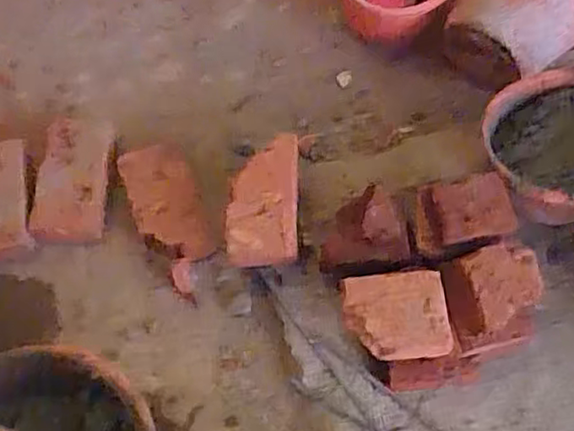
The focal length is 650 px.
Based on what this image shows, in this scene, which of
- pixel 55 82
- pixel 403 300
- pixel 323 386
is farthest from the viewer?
pixel 55 82

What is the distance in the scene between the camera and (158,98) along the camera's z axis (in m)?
1.120

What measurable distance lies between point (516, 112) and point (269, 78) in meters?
0.436

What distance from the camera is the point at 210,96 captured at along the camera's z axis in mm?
1144

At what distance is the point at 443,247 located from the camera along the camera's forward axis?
0.886m

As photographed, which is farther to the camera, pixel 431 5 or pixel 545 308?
pixel 431 5

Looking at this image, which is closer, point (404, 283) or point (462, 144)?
point (404, 283)

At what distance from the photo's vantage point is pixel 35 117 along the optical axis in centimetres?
109.0

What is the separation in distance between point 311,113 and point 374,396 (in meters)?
0.497

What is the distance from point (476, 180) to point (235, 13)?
0.605 m

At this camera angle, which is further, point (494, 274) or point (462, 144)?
point (462, 144)

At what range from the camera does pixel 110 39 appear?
1.189m

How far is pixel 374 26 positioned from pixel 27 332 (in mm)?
745

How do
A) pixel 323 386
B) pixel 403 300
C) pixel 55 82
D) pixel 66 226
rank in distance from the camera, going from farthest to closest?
pixel 55 82, pixel 66 226, pixel 323 386, pixel 403 300

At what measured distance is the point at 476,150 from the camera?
3.361 ft

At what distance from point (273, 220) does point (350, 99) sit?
353mm

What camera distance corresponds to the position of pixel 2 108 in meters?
1.112

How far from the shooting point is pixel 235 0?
124.8 centimetres

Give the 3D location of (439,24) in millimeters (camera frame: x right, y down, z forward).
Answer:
(259, -324, 1090)

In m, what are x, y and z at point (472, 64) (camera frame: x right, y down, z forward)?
(0.312, -0.254, 1.081)

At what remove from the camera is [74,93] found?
1.125 metres

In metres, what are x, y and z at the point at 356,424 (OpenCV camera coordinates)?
(0.093, 0.276, 0.877)

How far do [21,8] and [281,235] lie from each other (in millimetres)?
745
